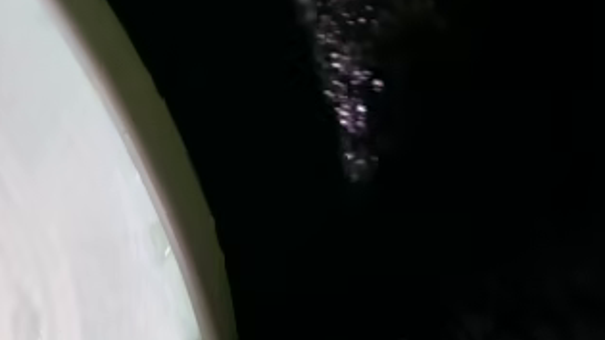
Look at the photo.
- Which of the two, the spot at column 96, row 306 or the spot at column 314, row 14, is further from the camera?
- The spot at column 96, row 306.
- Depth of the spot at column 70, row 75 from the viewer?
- 8.2 centimetres.
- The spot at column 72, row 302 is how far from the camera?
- 9.9 centimetres.
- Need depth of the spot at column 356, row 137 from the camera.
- 7.9 centimetres.
